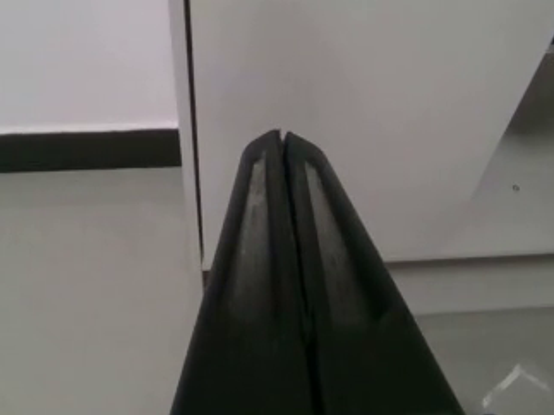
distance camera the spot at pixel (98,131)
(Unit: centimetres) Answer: 63.2 centimetres
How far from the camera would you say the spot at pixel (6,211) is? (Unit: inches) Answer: 24.7 inches
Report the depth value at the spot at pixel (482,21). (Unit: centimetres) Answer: 31.3 centimetres
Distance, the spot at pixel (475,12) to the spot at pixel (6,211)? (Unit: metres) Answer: 0.544 metres
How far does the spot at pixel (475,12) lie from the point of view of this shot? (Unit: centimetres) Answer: 30.7 centimetres
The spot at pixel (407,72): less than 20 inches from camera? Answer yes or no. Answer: yes
